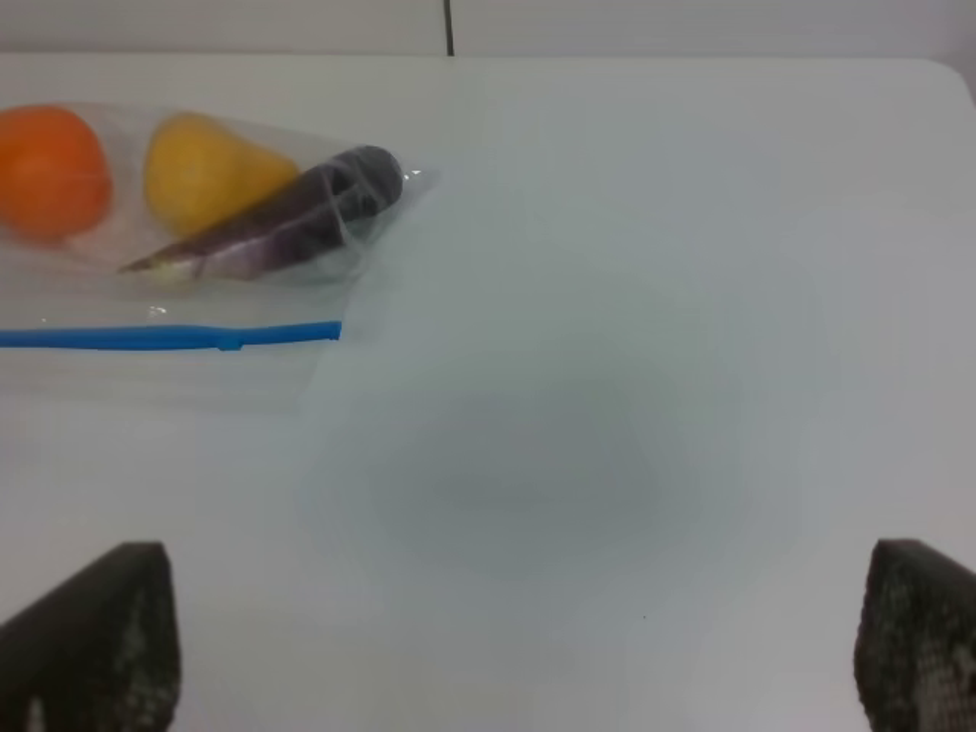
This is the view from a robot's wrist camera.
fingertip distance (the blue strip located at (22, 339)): 43.5 centimetres
